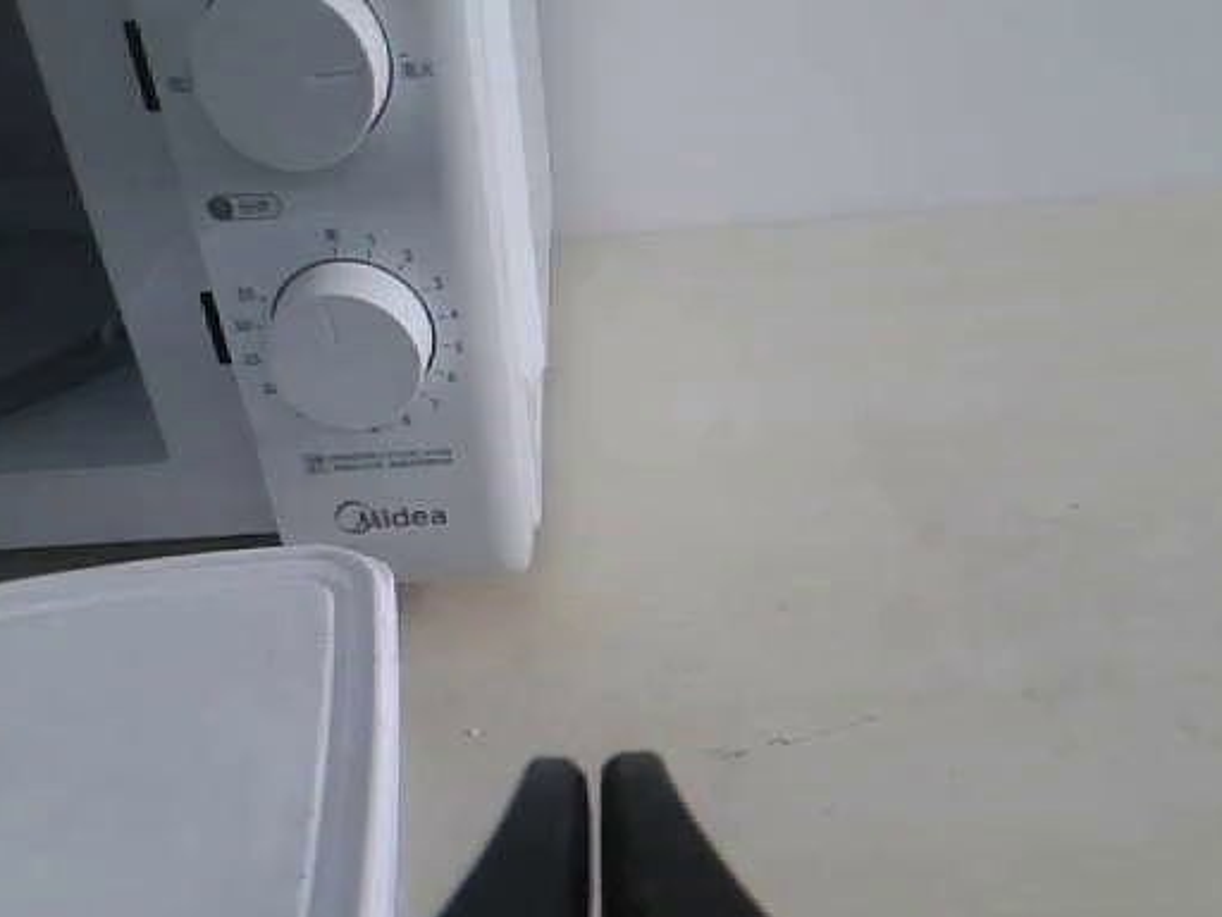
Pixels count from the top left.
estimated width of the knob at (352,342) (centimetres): 4.5
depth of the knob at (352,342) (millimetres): 325
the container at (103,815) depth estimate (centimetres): 27.2
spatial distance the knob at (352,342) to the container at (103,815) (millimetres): 136
